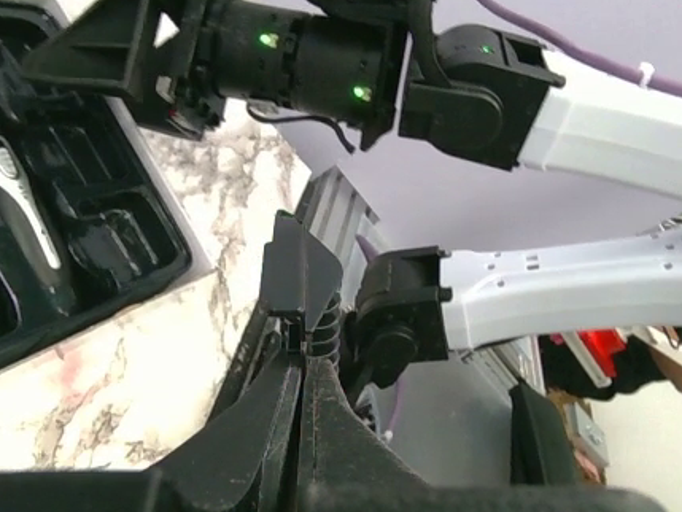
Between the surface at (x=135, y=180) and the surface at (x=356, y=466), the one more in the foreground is the surface at (x=356, y=466).
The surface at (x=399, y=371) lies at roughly 0.461m from the camera.
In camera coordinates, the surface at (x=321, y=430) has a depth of 0.094m.
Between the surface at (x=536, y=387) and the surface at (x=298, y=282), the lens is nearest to the surface at (x=298, y=282).
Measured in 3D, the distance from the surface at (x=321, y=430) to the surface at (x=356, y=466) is 0.015m.
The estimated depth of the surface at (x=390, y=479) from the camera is 0.074m.
